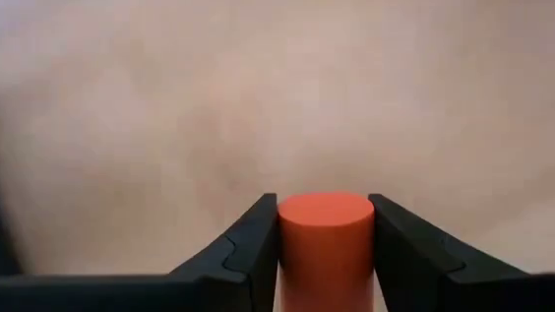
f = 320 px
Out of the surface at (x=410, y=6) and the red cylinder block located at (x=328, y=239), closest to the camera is the red cylinder block located at (x=328, y=239).
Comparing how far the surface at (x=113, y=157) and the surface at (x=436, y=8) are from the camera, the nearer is the surface at (x=436, y=8).
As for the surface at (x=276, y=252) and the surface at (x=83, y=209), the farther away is the surface at (x=83, y=209).
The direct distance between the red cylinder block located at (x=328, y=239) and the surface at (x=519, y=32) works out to 0.158 m.
